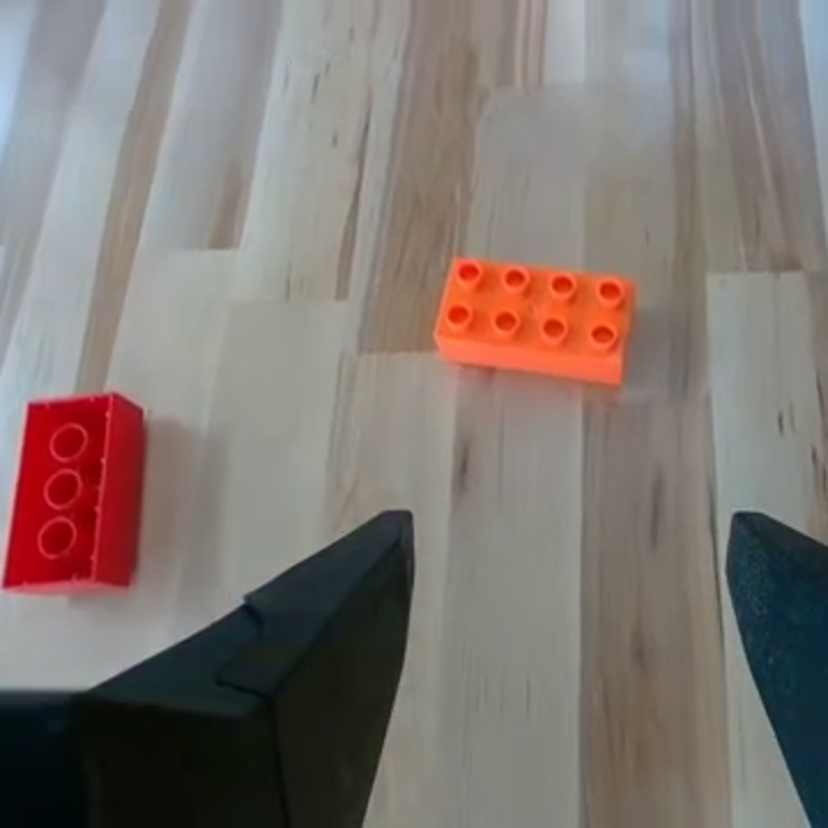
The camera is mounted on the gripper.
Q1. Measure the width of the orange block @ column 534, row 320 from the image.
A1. 3.5cm

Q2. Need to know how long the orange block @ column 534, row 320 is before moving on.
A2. 6.3cm

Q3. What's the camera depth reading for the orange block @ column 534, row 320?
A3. 24.8cm

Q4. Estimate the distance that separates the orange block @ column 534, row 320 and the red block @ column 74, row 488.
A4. 16.4cm

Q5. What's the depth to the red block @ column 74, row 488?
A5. 24.8cm

